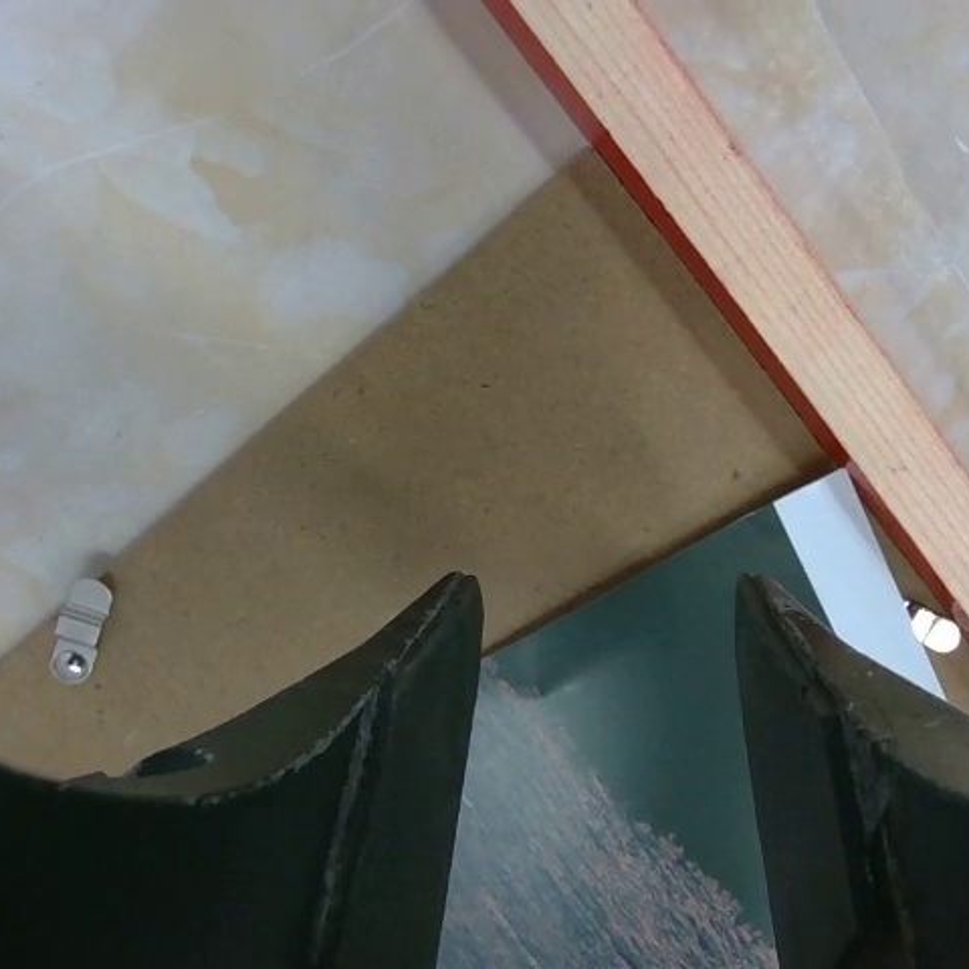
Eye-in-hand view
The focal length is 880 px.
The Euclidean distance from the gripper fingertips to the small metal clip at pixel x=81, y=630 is 10 cm.
